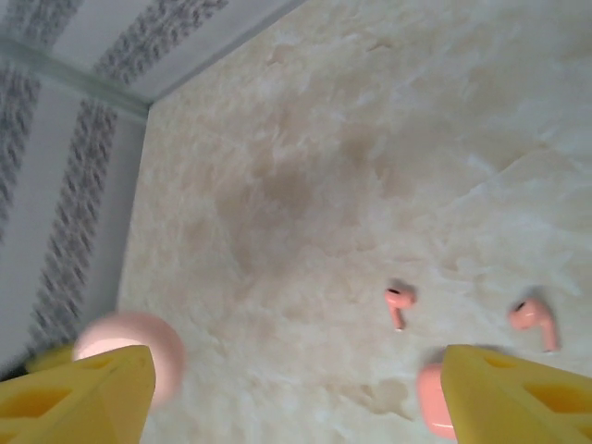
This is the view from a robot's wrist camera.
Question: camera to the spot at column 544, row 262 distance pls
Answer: 0.222 m.

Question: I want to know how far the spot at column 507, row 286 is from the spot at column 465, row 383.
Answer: 0.180 m.

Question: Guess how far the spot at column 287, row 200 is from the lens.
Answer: 0.389 m.

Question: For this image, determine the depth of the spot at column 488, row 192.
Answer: 0.252 m.

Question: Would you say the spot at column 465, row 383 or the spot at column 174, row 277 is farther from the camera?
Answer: The spot at column 174, row 277.

